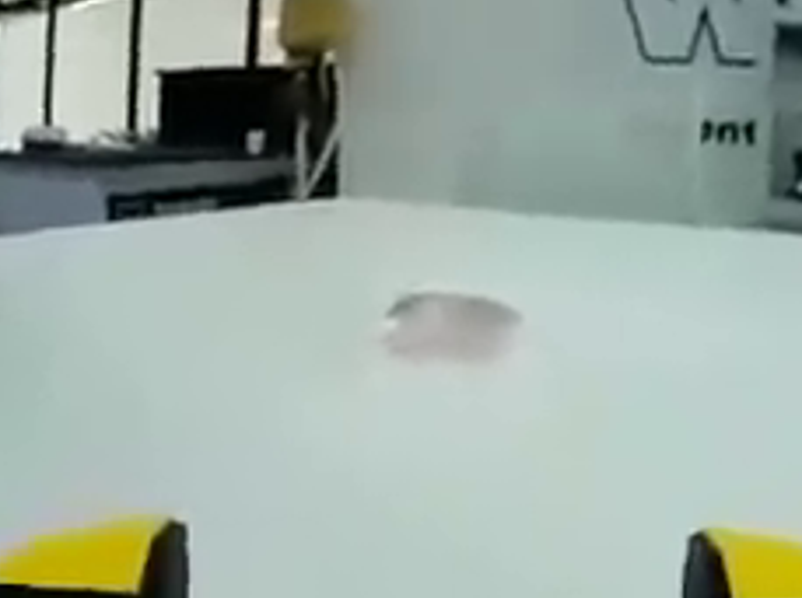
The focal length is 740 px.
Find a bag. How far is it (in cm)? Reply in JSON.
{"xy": [453, 326], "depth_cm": 41.8}
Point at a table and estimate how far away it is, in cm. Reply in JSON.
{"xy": [723, 410], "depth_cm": 32.2}
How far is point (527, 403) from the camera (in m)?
0.339
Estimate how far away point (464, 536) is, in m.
0.217
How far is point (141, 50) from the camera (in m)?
4.403
